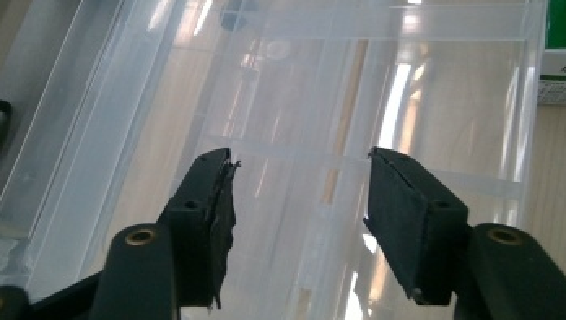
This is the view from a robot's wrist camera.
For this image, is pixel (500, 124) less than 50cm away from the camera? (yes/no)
Yes.
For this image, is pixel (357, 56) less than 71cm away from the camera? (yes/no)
Yes.
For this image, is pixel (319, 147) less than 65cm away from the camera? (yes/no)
Yes.
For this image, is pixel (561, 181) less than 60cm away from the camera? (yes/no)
Yes.
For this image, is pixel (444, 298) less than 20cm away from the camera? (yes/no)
Yes.
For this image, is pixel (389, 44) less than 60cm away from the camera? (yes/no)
Yes.
